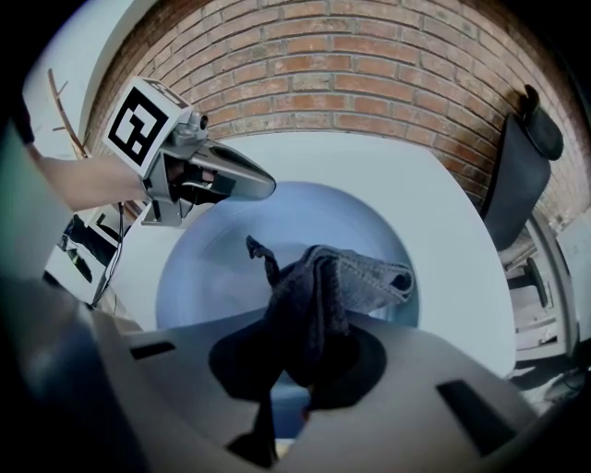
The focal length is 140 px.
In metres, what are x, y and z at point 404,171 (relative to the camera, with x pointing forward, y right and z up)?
(0.256, 0.236, 0.146)

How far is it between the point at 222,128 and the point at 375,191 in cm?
59.4

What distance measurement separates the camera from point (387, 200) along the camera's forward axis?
0.21 m

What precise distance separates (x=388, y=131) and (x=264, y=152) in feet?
1.29

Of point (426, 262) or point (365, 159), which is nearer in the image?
point (426, 262)

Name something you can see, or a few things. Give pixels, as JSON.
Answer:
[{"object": "plate", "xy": [231, 269]}, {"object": "dark grey cloth", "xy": [323, 297]}, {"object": "dark chair", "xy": [523, 166]}]

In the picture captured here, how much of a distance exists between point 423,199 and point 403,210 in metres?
0.07

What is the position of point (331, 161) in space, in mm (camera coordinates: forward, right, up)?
(291, 70, 170)

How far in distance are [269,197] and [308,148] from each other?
246mm

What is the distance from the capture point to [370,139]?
1.154ft

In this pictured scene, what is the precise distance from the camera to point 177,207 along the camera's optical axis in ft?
0.43

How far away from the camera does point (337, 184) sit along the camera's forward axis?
0.799 feet

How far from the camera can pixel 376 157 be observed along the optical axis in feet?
0.95

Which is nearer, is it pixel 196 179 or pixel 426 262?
pixel 196 179

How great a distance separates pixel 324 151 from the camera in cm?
32.2

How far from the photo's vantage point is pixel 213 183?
0.406ft

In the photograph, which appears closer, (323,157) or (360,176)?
(360,176)

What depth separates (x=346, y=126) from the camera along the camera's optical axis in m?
0.36
